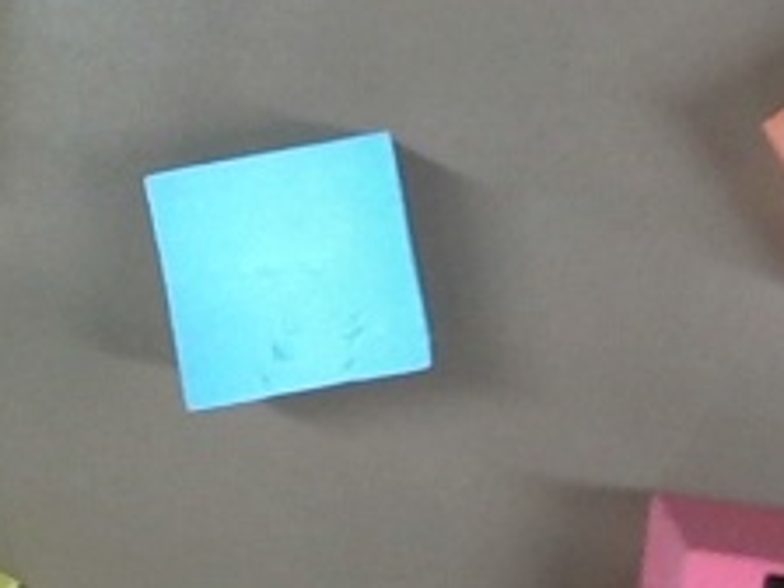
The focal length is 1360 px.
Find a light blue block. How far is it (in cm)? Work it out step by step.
Position in the image: (288, 271)
Edge pixels: (168, 293), (409, 250)
Span in the image = sqrt((409 - 168)**2 + (293 - 250)**2) = 245 px
Real span ~ 6.0 cm
Distance from the camera = focal length * real span / span in the image = 1360 * 6.0 / 245 = 33.3 cm
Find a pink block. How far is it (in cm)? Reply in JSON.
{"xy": [708, 551], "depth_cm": 33.6}
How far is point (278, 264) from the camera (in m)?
0.331
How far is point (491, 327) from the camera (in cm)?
39.3
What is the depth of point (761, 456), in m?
0.392
